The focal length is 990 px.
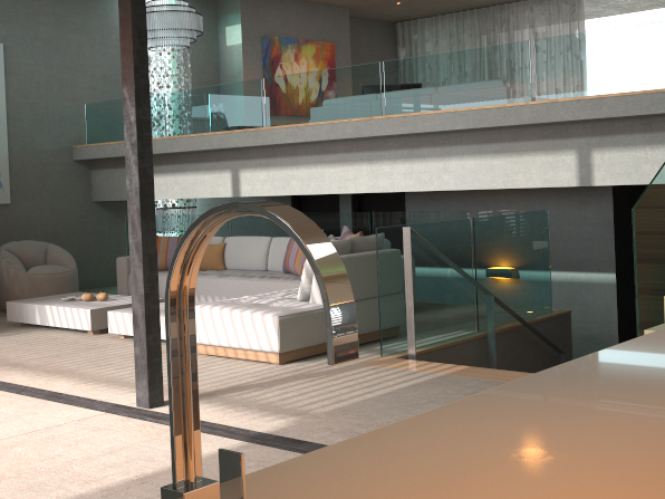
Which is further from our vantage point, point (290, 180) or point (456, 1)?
point (456, 1)

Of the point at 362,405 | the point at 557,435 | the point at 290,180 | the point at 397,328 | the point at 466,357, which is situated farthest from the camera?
the point at 290,180

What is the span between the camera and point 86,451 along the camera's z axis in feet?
17.1

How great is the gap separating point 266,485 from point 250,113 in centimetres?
995

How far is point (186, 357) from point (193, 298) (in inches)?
2.7

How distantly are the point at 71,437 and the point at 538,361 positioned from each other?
16.3 ft

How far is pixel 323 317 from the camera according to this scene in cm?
765

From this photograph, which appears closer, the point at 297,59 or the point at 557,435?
the point at 557,435

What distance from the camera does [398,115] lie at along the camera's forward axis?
9670mm

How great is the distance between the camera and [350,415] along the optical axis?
5.74 metres

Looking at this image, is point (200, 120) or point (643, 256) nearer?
point (643, 256)

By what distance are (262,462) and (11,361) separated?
12.4 feet

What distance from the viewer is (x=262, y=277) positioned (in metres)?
9.90

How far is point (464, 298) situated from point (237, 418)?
321cm

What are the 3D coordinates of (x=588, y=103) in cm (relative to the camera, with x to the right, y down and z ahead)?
(216, -124, 842)

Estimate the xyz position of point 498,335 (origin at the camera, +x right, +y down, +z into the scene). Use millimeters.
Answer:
(1422, 734, 8665)

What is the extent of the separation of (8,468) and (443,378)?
9.66 ft

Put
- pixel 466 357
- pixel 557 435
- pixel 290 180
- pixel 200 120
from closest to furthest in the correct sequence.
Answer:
pixel 557 435 → pixel 466 357 → pixel 290 180 → pixel 200 120

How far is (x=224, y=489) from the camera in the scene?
119 cm

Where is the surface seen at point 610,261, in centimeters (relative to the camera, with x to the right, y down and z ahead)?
(290, 12, 1051)

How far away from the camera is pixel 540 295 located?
9471mm

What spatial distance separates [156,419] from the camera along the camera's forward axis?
19.0ft

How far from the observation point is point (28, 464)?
4994 millimetres
